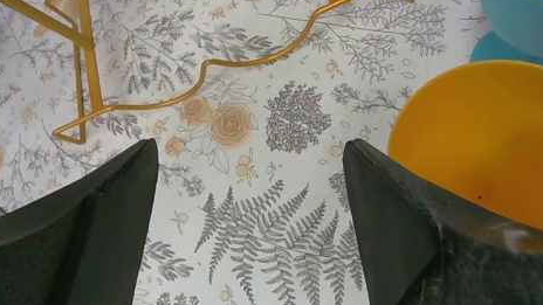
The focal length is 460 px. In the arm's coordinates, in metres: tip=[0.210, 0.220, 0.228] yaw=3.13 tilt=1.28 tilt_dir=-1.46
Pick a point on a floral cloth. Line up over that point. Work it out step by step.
Floral cloth: pixel (253, 279)
Going straight down, the gripper lands at: (367, 219)
Gap right in the image ≈ -0.092 m
Gap up in the image ≈ -0.042 m
Image right, in the arm's axes = (cos(yaw), sin(yaw)) = (cos(3.13), sin(3.13)) = (-1.000, 0.012)
Image up, in the arm's axes = (-sin(yaw), cos(yaw)) = (-0.012, -1.000)
Move = gap right × image right + gap up × image up = -0.092 × (-1.000, 0.012) + (-0.042) × (-0.012, -1.000) = (0.093, 0.041) m
Goal = tip + move = (0.210, 0.220) + (0.093, 0.041) = (0.303, 0.261) m
Distance to move = √(0.093² + 0.041²) = 0.102 m
Lined up before moving (within 0.02 m)? 0.102 ≥ 0.02, so no
